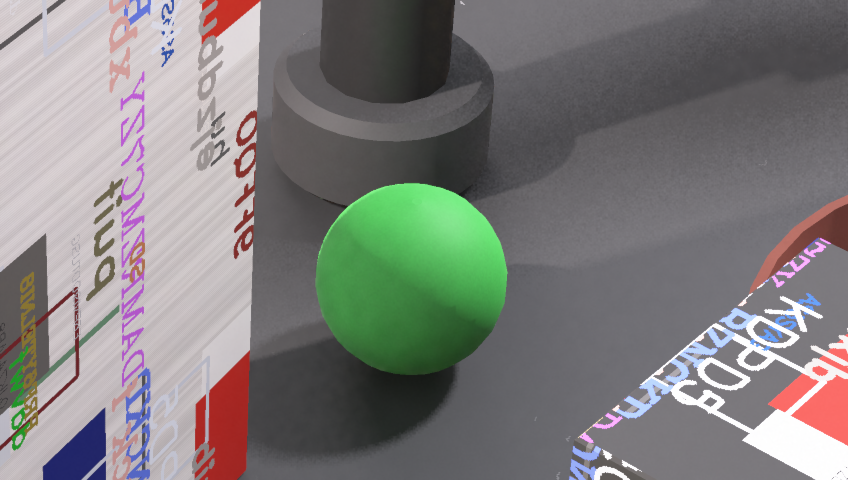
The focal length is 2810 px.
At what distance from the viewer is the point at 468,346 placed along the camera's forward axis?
82.0 centimetres

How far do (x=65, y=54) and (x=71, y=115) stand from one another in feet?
0.06

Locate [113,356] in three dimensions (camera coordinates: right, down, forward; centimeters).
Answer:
(-7.8, 2.9, 70.2)

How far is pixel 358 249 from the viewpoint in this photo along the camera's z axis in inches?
31.89

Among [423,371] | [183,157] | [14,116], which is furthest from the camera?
[423,371]

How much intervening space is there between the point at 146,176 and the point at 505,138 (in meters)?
0.28

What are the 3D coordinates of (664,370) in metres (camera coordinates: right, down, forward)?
(0.052, 0.028, 0.608)

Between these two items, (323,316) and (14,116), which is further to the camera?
(323,316)

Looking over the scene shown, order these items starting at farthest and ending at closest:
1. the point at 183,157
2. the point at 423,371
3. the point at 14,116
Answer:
the point at 423,371
the point at 183,157
the point at 14,116

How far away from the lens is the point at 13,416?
66.6cm

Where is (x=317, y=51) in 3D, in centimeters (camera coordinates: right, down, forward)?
(-3.5, -6.1, 91.5)

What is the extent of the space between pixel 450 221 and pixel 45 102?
0.680 ft

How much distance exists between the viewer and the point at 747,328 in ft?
2.04

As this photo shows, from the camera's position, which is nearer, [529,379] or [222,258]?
[222,258]

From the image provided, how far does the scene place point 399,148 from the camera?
34.87 inches

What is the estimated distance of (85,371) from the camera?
2.268ft

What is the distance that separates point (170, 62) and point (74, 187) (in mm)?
42

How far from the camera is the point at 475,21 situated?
1000 millimetres

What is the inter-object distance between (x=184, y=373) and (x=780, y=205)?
259 mm

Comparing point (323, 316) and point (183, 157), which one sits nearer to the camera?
point (183, 157)

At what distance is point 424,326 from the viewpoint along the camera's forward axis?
0.81 meters

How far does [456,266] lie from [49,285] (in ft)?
0.58

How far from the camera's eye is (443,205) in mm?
816
